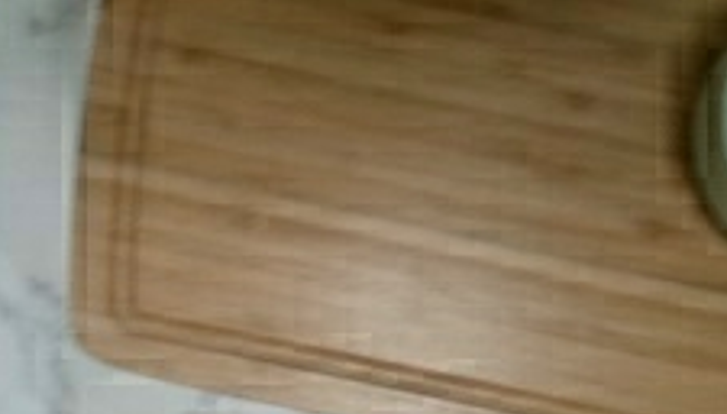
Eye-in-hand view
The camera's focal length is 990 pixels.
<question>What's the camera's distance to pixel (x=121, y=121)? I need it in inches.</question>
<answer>Around 15.1 inches.</answer>
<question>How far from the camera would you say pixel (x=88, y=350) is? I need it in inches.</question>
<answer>It's about 14.9 inches away.</answer>
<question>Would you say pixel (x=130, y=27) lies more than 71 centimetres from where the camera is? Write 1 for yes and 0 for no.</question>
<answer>0</answer>
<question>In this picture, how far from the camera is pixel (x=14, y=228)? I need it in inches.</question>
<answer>15.6 inches.</answer>
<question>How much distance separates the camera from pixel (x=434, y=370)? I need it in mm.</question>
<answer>It's about 380 millimetres away.</answer>
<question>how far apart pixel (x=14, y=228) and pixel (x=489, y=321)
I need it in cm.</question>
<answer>Looks like 19.0 centimetres.</answer>
